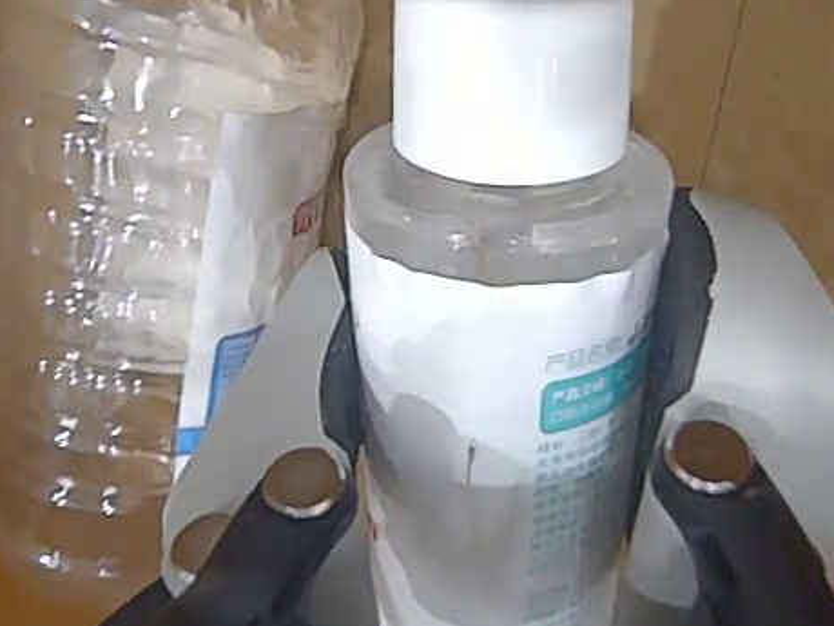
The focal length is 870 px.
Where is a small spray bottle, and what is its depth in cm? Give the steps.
Position in the image: (512, 207)
Endpoints: (347, 211), (668, 211)
Apparent span = 668 - 347 = 321 px
Actual span ≈ 3.7 cm
Depth = focal length * actual span / apparent span = 870 * 3.7 / 321 = 10.0 cm
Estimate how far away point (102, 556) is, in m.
0.19
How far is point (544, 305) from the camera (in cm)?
9.3
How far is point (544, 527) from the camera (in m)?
0.11
